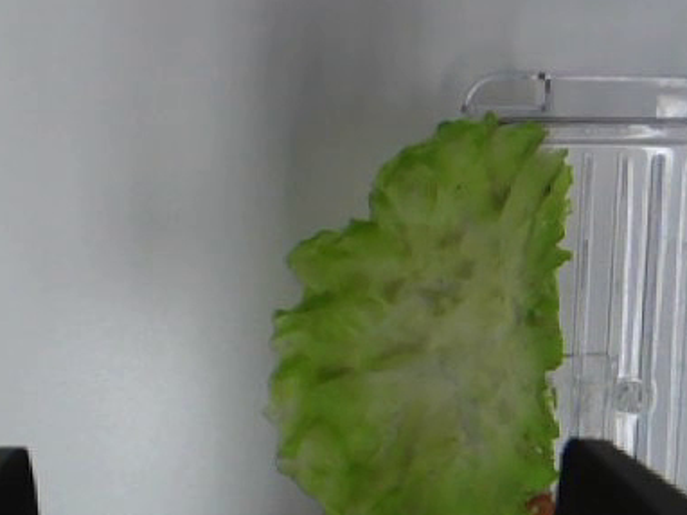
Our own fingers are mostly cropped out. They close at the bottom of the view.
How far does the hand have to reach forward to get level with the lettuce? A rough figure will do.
4 inches.
